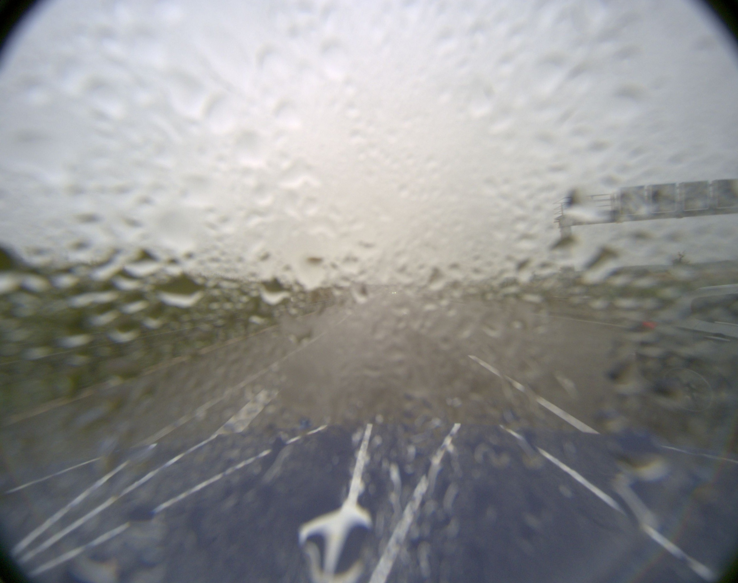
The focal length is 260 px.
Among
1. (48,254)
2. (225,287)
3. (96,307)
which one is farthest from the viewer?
(225,287)

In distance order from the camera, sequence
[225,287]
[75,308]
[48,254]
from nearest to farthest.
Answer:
[75,308]
[48,254]
[225,287]

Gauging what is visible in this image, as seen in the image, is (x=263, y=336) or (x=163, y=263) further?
(x=163, y=263)

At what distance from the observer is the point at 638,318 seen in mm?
3606

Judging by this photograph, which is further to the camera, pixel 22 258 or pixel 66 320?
pixel 22 258

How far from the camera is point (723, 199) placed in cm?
1485

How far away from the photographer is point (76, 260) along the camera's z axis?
11.8 metres

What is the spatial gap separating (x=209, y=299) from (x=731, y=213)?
31.1 meters

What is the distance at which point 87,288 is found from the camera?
10602 mm

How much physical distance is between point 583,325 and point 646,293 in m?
10.1

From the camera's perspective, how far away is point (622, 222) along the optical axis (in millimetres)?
15924

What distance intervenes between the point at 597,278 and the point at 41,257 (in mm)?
49425

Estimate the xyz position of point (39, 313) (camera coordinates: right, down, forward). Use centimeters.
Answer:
(-1048, 62, 821)

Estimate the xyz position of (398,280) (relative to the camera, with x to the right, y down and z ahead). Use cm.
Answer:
(43, -21, 396)

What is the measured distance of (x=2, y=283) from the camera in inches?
328

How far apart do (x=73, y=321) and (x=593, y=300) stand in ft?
46.5

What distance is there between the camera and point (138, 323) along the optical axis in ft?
33.6

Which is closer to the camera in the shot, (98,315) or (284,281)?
(98,315)

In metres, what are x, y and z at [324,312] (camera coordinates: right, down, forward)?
(-3.93, 1.50, 21.95)

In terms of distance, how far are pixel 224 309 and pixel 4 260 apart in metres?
8.21

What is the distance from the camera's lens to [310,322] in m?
14.5

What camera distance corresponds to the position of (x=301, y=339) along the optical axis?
940cm

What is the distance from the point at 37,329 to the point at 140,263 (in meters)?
8.23
